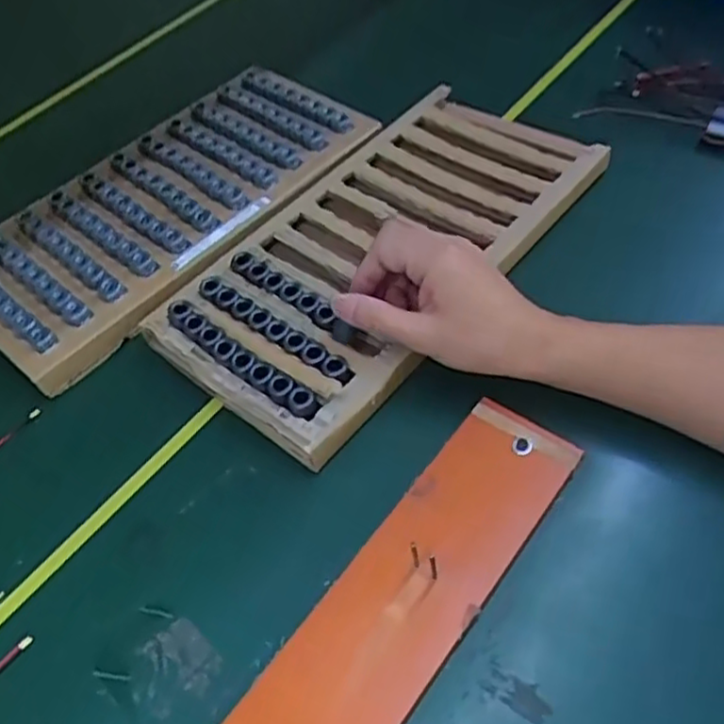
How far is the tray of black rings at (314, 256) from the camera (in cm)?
54.0
